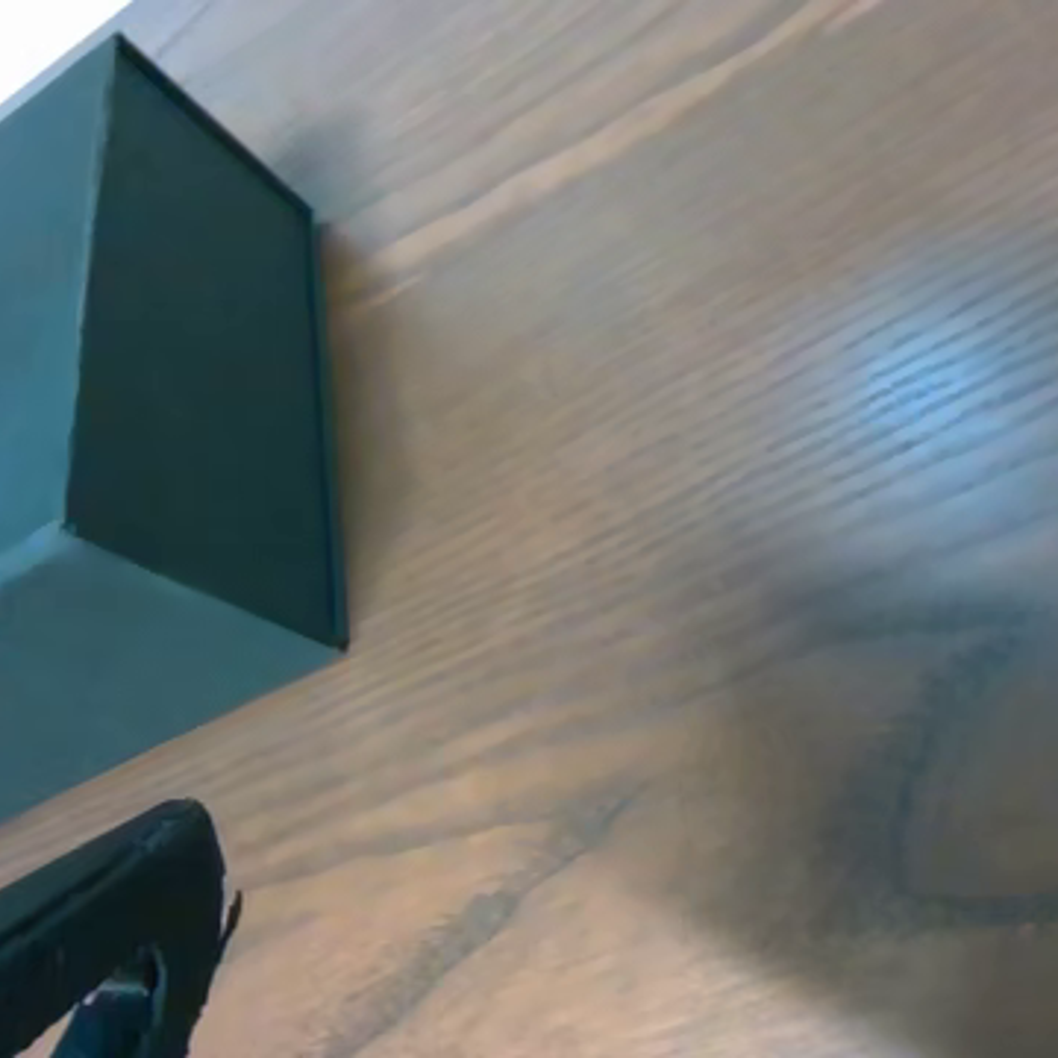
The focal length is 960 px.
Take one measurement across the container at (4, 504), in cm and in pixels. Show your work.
Physical span ~ 20.9 cm
Edges: (44, 80), (44, 797)
Apparent span = 797 - 80 = 717 px
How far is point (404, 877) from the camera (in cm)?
21.3
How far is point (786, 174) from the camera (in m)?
0.250
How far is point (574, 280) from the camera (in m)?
0.270
